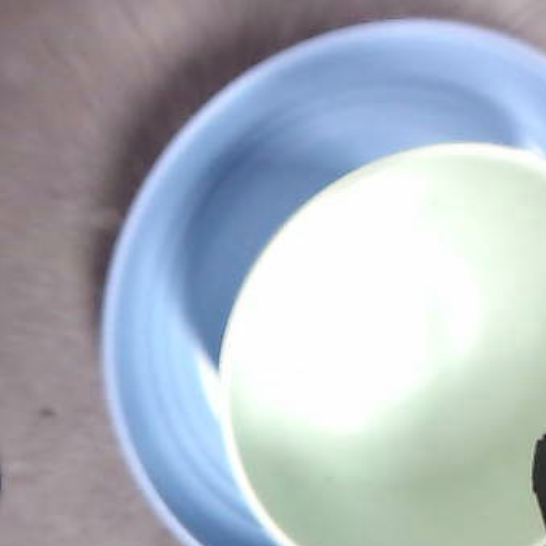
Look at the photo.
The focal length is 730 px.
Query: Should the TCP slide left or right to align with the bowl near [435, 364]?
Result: Right
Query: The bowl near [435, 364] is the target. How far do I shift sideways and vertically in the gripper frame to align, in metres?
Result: 0.061 m right; 0.052 m down
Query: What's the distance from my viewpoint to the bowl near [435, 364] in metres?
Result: 0.272 m
